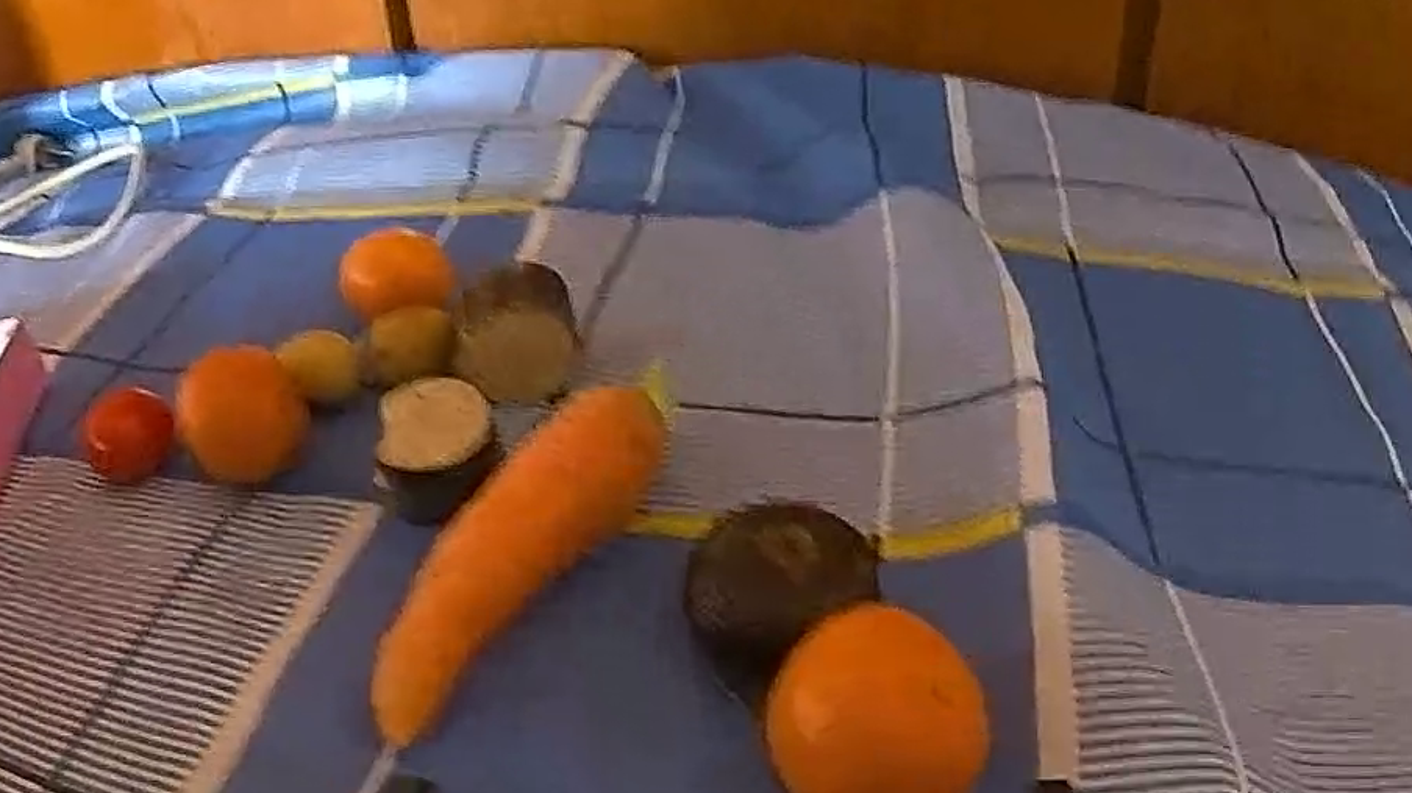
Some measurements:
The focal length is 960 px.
- Suppose an object were set at the exact midpoint of the small red tomato at (127, 431) and the long orange carrot. Would it show up left of the small red tomato at (127, 431) in the image?
1: yes
2: no
- 2
- From the camera's view, the space between the small red tomato at (127, 431) and the long orange carrot lies on which side of the long orange carrot, right or left?
1: right
2: left
- 2
